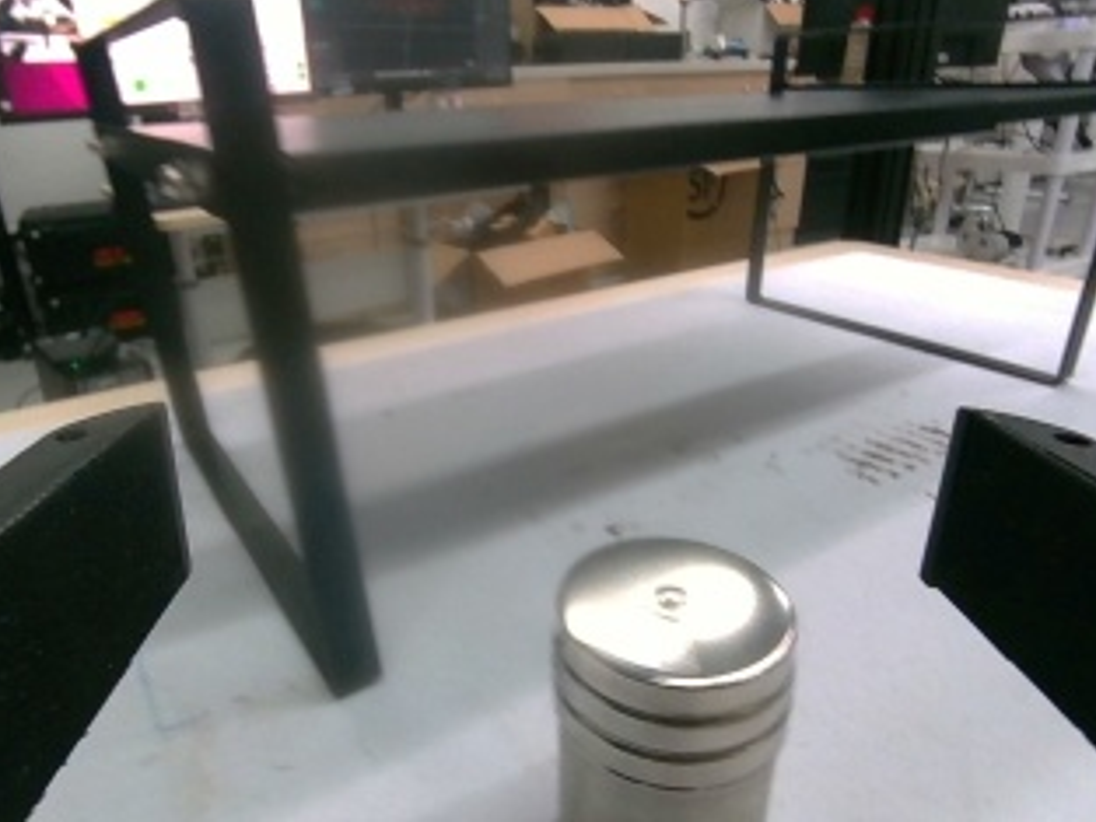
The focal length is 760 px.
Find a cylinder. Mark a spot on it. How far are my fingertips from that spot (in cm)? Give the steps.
Where the fingertips would meet: pixel (542, 454), depth ≈ 11.4 cm
Cylinder: pixel (677, 683), depth ≈ 11.7 cm
Forward = object depth − fingertip depth = 11.7 − 11.4 = 0.3 cm
Right of the fingertips ≈ 2.1 cm
Down from the fingertips ≈ 3.6 cm
Total distance = √(forward² + right² + down²) = √(0.3² + 2.1² + 3.6²) = 4.2 cm
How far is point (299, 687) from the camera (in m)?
0.223
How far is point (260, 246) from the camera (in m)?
0.161
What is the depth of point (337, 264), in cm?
184.8
